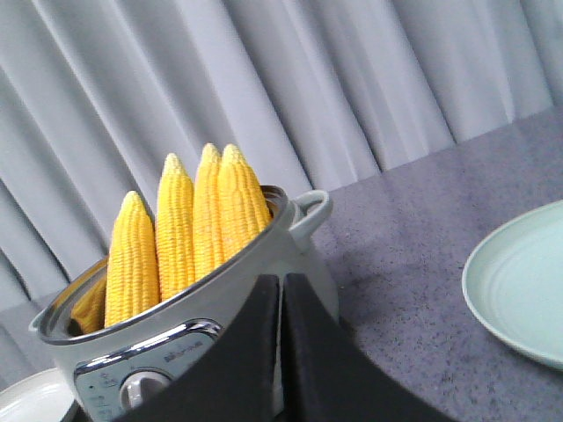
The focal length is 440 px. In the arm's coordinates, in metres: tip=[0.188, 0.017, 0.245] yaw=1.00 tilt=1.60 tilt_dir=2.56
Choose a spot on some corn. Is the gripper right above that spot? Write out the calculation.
Corn: at (132, 290)
Spot straight below the gripper: below the image
Offset right in the image ≈ -0.185 m
Offset up in the image ≈ 0.259 m
Image right, in the arm's axes = (cos(yaw), sin(yaw)) = (cos(1.00), sin(1.00)) = (0.540, 0.841)
Image up, in the arm's axes = (-sin(yaw), cos(yaw)) = (-0.841, 0.540)
Move = offset right × image right + offset up × image up = -0.185 × (0.540, 0.841) + 0.259 × (-0.841, 0.540) = (-0.318, -0.016) m
Goal = tip + move = (0.188, 0.017) + (-0.318, -0.016) = (-0.130, 0.001) m
Length of the move = √((-0.318)² + (-0.016)²) = 0.318 m
Lined up (within 0.02 m)? 0.318 ≥ 0.02, so no
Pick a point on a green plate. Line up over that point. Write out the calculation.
Green plate: at (513, 272)
Spot straight below the gripper: below the image
Offset right in the image ≈ 0.132 m
Offset up in the image ≈ 0.215 m
Image right, in the arm's axes = (cos(yaw), sin(yaw)) = (cos(1.00), sin(1.00)) = (0.540, 0.841)
Image up, in the arm's axes = (-sin(yaw), cos(yaw)) = (-0.841, 0.540)
Move = offset right × image right + offset up × image up = 0.132 × (0.540, 0.841) + 0.215 × (-0.841, 0.540) = (-0.110, 0.227) m
Goal = tip + move = (0.188, 0.017) + (-0.110, 0.227) = (0.078, 0.244) m
Length of the move = √((-0.110)² + 0.227²) = 0.252 m
Lined up to begin with (within 0.02 m)? 0.252 ≥ 0.02, so no
